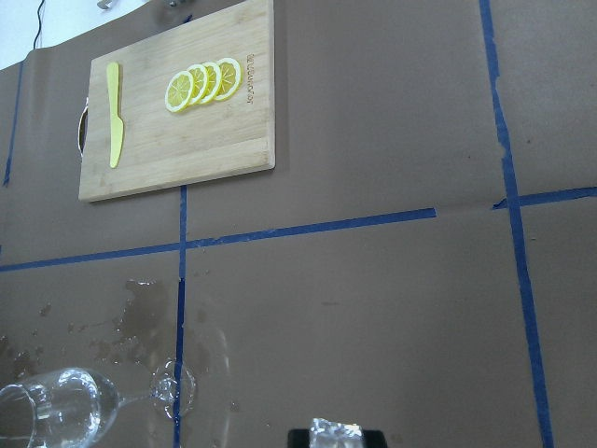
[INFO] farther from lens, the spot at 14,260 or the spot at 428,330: the spot at 14,260
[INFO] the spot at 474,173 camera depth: 0.431 m
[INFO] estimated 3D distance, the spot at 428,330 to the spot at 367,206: 0.142 m
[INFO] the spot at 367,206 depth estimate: 0.471 m
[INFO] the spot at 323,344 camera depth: 0.462 m
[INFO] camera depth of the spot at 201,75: 0.574 m
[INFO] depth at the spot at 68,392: 0.396 m
